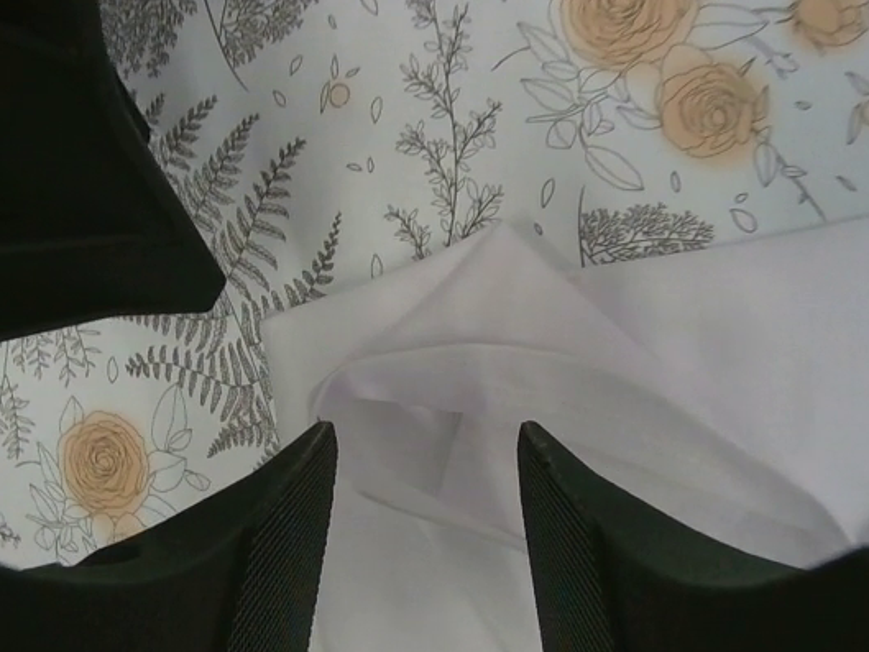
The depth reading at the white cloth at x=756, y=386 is 18.5 centimetres.
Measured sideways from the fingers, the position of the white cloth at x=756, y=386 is 9.5 centimetres right.
